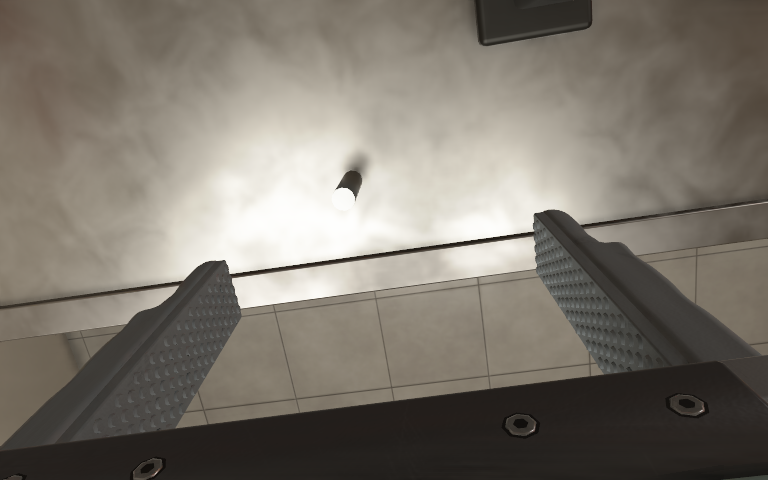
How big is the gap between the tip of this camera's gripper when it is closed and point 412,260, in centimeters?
33.9

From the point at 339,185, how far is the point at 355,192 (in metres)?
0.01

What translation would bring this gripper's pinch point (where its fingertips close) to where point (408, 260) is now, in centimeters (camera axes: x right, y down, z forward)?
(2.6, 1.1, 33.8)

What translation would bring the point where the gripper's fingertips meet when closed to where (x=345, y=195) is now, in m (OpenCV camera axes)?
(-0.031, -0.047, 0.240)

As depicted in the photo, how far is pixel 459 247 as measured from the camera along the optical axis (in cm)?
51.7

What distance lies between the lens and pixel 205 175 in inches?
20.13

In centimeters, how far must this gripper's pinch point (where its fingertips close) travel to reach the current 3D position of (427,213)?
33.5

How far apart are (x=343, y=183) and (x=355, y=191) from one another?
1.3cm

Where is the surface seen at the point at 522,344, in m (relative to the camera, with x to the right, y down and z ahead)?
(0.410, 0.309, 1.501)

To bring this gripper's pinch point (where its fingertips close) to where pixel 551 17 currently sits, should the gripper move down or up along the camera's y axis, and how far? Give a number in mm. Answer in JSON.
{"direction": "up", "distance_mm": 194}

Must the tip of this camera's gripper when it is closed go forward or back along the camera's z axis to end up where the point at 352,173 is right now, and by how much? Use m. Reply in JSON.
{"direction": "forward", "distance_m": 0.305}

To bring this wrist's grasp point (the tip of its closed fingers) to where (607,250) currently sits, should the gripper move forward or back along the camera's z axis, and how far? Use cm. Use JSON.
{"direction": "back", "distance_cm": 5.0}

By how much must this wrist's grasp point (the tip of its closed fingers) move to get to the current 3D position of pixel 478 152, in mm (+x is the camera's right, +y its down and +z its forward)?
(93, -95, 310)

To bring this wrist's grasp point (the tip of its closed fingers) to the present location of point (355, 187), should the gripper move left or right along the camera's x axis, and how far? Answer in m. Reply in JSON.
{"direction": "left", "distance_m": 0.024}

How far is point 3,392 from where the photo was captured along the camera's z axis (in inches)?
50.94

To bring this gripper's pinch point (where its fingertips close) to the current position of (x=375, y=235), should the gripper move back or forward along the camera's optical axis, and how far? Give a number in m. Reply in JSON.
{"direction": "forward", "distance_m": 0.339}

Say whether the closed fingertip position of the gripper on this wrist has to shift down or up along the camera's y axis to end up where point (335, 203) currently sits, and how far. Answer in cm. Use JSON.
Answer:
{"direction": "up", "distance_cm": 4.1}

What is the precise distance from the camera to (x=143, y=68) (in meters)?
0.48

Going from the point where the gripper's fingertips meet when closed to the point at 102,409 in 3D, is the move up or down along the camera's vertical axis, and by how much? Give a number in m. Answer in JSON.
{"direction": "down", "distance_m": 0.026}

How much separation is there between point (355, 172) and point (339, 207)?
0.08 meters
